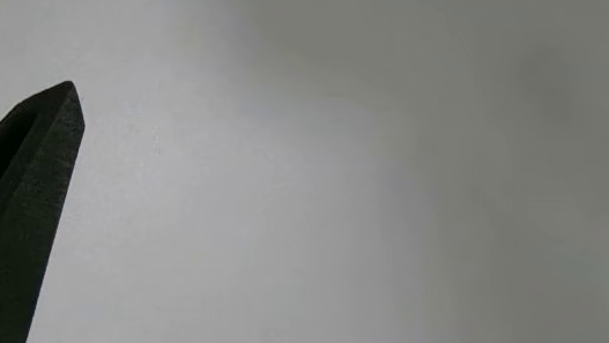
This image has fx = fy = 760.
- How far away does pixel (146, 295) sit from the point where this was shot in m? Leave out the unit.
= 0.265
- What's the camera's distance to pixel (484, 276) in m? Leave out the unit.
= 0.271
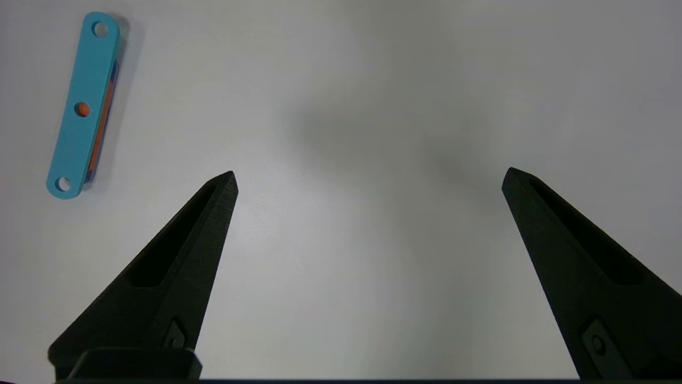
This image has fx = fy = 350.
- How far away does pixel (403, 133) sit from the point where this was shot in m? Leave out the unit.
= 0.247
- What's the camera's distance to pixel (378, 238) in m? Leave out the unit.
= 0.258
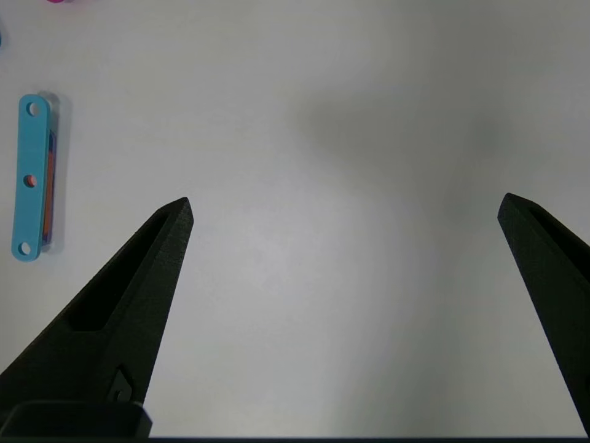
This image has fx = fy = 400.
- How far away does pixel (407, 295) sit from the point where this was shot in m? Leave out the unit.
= 0.288
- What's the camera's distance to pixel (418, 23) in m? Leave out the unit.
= 0.261
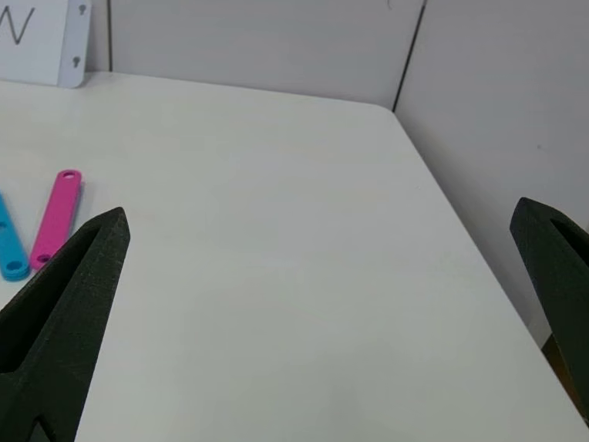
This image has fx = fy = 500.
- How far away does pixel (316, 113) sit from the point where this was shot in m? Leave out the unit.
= 0.669
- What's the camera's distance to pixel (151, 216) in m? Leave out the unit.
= 0.416
